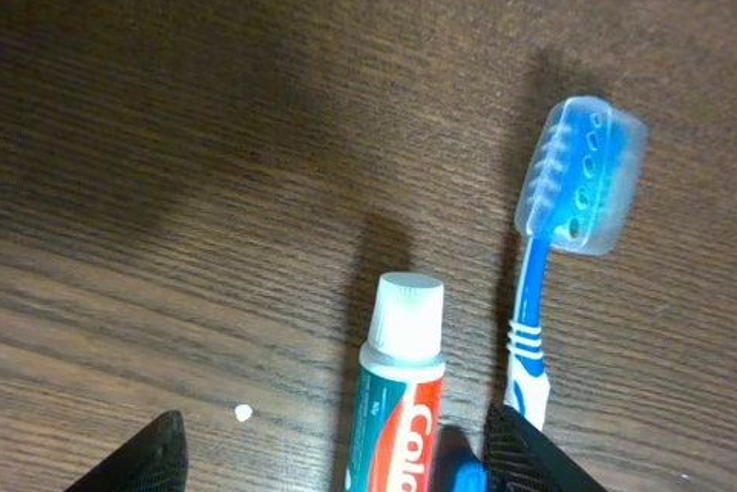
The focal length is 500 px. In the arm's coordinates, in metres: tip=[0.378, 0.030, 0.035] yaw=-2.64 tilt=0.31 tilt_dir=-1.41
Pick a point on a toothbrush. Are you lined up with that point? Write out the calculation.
Toothbrush: pixel (586, 164)
Spot straight below the gripper: (300, 357)
Gap right in the picture ≈ 0.068 m
Gap up in the picture ≈ 0.054 m
Picture right, in the arm's axes = (cos(yaw), sin(yaw)) = (cos(-2.64), sin(-2.64)) = (-0.877, -0.481)
Picture up, in the arm's axes = (-sin(yaw), cos(yaw)) = (0.481, -0.877)
Move = gap right × picture right + gap up × picture up = 0.068 × (-0.877, -0.481) + 0.054 × (0.481, -0.877) = (-0.034, -0.080) m
Goal = tip + move = (0.378, 0.030) + (-0.034, -0.080) = (0.344, -0.050) m
Length of the move = √((-0.034)² + (-0.080)²) = 0.087 m
Lined up (within 0.02 m)? 0.087 ≥ 0.02, so no
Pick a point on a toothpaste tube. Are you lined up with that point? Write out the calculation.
Toothpaste tube: pixel (402, 359)
Spot straight below the gripper: (300, 357)
Gap right in the picture ≈ 0.024 m
Gap up in the picture ≈ 0.006 m
Picture right, in the arm's axes = (cos(yaw), sin(yaw)) = (cos(-2.64), sin(-2.64)) = (-0.877, -0.481)
Picture up, in the arm's axes = (-sin(yaw), cos(yaw)) = (0.481, -0.877)
Move = gap right × picture right + gap up × picture up = 0.024 × (-0.877, -0.481) + 0.006 × (0.481, -0.877) = (-0.018, -0.017) m
Goal = tip + move = (0.378, 0.030) + (-0.018, -0.017) = (0.360, 0.013) m
Length of the move = √((-0.018)² + (-0.017)²) = 0.025 m
Lined up (within 0.02 m)? 0.025 ≥ 0.02, so no
